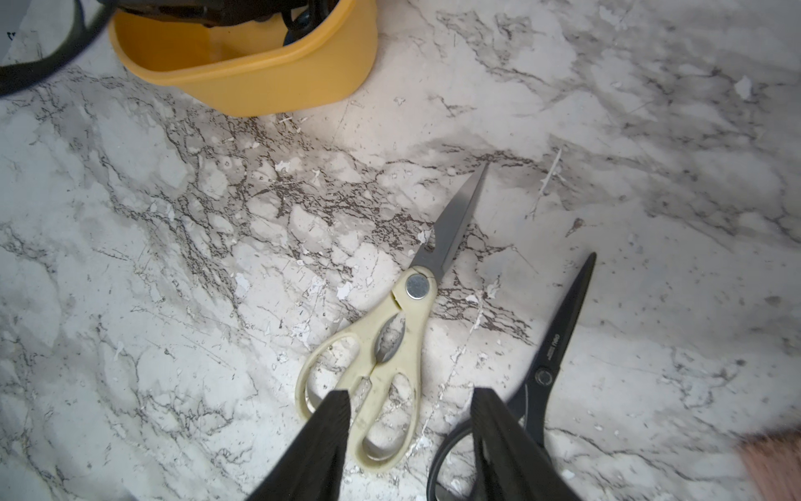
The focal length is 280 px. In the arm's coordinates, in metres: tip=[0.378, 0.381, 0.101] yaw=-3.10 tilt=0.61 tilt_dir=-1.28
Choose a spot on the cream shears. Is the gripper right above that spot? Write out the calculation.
Cream shears: at (389, 330)
Where the gripper would land: (423, 355)
Offset right in the picture ≈ -0.022 m
Offset up in the picture ≈ 0.012 m
Picture right, in the arm's axes = (cos(yaw), sin(yaw)) = (cos(-3.10), sin(-3.10)) = (-0.999, -0.042)
Picture up, in the arm's axes = (-sin(yaw), cos(yaw)) = (0.042, -0.999)
Move = offset right · picture right + offset up · picture up = -0.022 · (-0.999, -0.042) + 0.012 · (0.042, -0.999) = (0.022, -0.011) m
New position = tip + move = (0.378, 0.381) + (0.022, -0.011) = (0.400, 0.370) m
Distance to move = √(0.022² + (-0.011)²) = 0.025 m
Lined up (within 0.02 m)? 0.025 ≥ 0.02, so no
